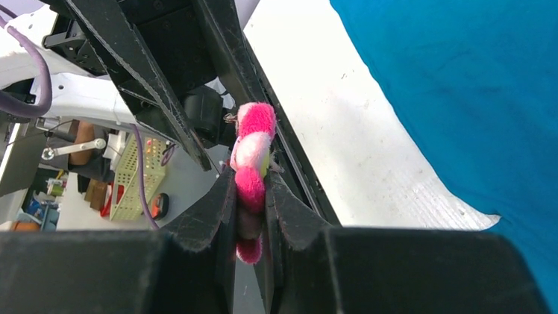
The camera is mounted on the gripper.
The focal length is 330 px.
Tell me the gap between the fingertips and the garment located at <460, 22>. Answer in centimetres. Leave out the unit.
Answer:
27.5
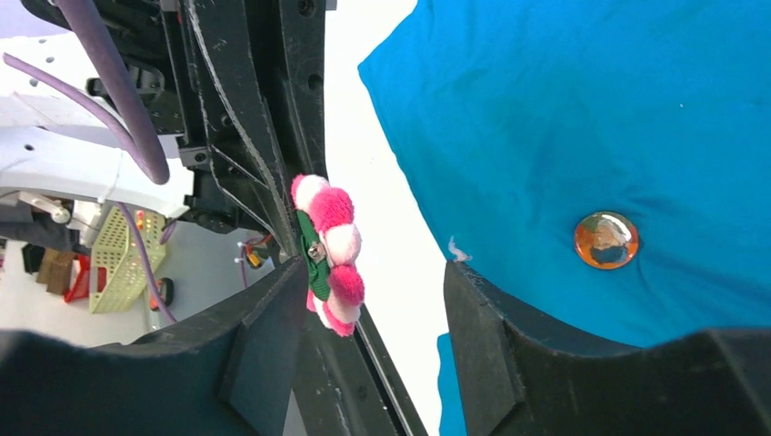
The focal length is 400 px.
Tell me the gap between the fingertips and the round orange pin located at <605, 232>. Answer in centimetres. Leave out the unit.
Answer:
22.6
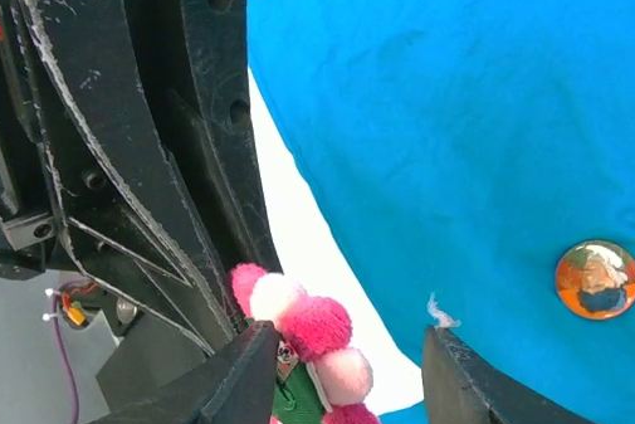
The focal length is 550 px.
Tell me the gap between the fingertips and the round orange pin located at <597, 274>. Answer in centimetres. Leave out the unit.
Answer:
20.3
